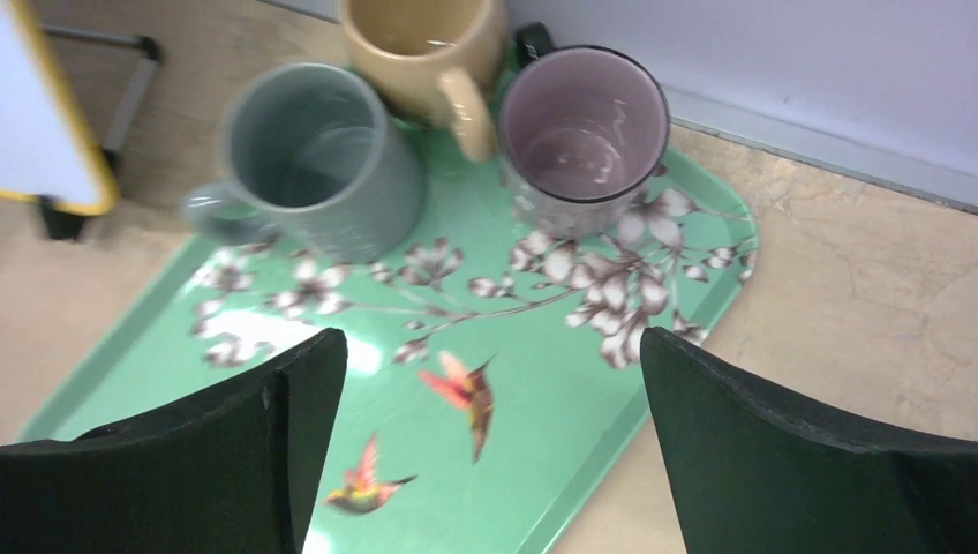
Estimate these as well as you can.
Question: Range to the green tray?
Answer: I'd estimate 33.0 centimeters.

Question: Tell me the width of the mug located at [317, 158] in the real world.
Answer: About 12.1 centimeters, judging by the image.

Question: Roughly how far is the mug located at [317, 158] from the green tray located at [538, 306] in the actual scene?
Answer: They're about 18.0 centimeters apart.

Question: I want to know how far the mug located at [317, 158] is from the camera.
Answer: It's roughly 34.1 centimeters from the lens.

